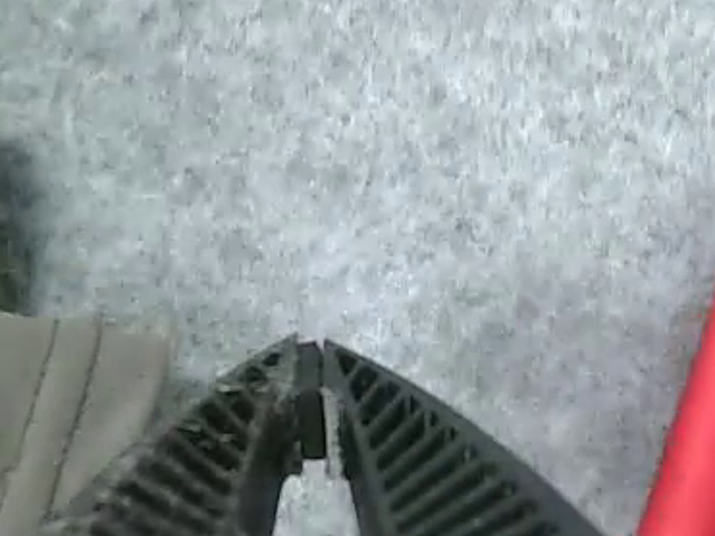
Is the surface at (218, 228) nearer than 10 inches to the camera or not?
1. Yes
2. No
1.
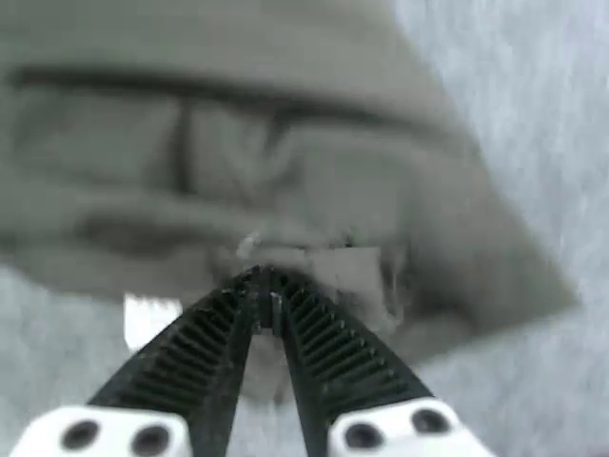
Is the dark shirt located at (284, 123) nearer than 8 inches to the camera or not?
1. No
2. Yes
2.
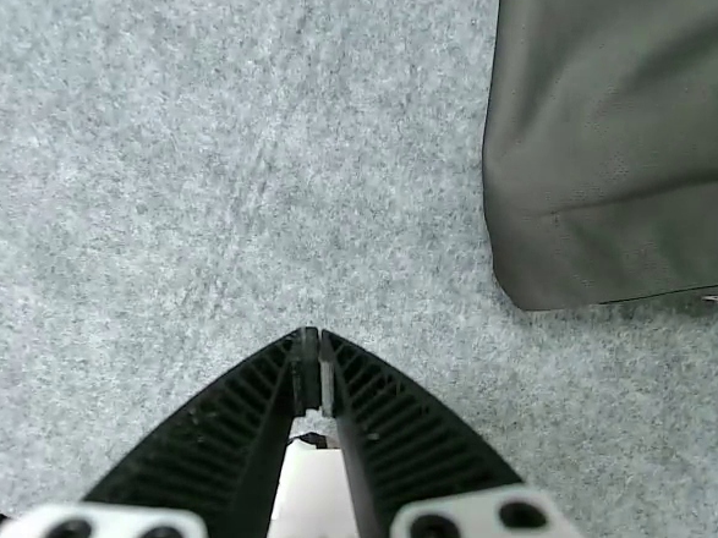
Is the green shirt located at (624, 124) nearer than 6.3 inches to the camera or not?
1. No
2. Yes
1.
